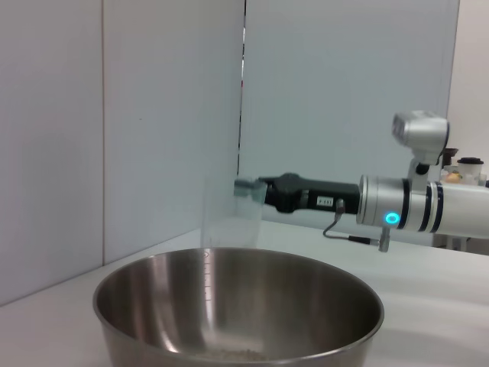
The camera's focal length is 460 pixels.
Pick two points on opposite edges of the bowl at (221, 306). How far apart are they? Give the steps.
Physical size ≈ 21.5 cm
Edge pixels: (94, 307), (382, 307)
Apparent size = 382 − 94 = 288 px
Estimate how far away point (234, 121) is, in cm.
100.3
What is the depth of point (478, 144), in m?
2.675
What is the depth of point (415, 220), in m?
0.505
